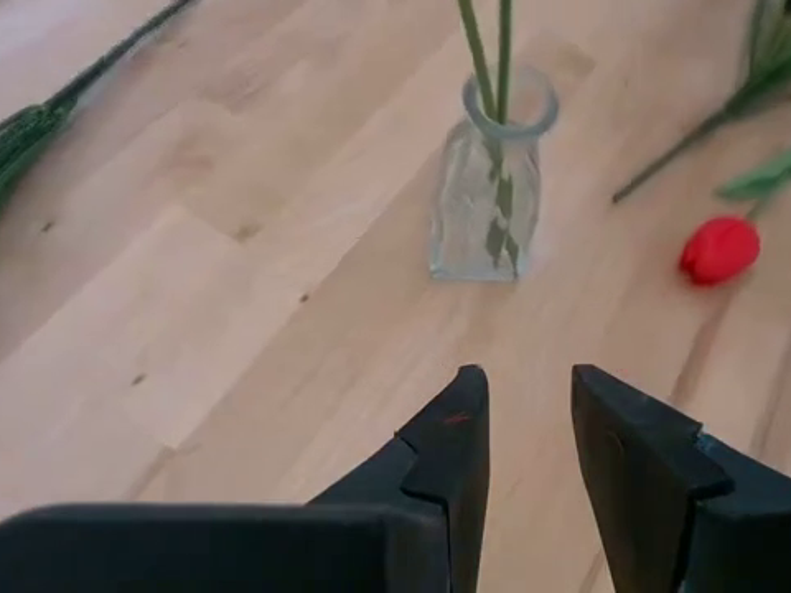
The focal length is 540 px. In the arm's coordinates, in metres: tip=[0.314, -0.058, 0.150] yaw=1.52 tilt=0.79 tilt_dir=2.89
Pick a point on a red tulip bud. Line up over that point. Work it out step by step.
Red tulip bud: at (720, 254)
Going straight down, the gripper lands at: (435, 479)
Gap right in the image ≈ 0.153 m
Gap up in the image ≈ 0.119 m
Image right, in the arm's axes = (cos(yaw), sin(yaw)) = (cos(1.52), sin(1.52)) = (0.051, 0.999)
Image up, in the arm's axes = (-sin(yaw), cos(yaw)) = (-0.999, 0.051)
Move = gap right × image right + gap up × image up = 0.153 × (0.051, 0.999) + 0.119 × (-0.999, 0.051) = (-0.111, 0.159) m
Target = tip + move = (0.314, -0.058) + (-0.111, 0.159) = (0.203, 0.101) m
Distance to move = √((-0.111)² + 0.159²) = 0.194 m
Lined up to begin with (within 0.02 m)? 0.194 ≥ 0.02, so no
